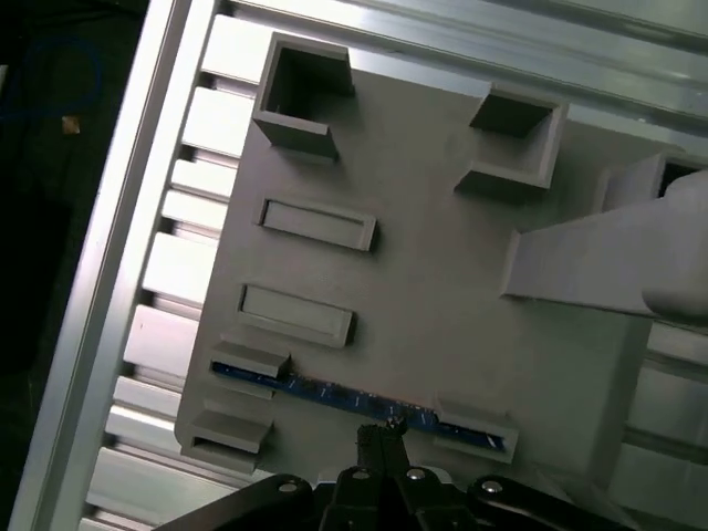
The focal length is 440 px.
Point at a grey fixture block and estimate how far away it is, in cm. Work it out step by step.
Pixel: (345, 227)
Opposite edges: (259, 207), (373, 234)
Size in the image = √((373 − 259)² + (234 − 207)²) = 117 px
Real size ≈ 5.6 cm
Distance = focal length × real size / size in the image = 440 × 5.6 / 117 = 21.1 cm
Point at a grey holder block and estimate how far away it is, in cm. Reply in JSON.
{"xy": [517, 124], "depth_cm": 19.9}
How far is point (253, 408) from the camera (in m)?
0.220
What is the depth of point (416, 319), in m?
0.217
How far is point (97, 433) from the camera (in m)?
0.231
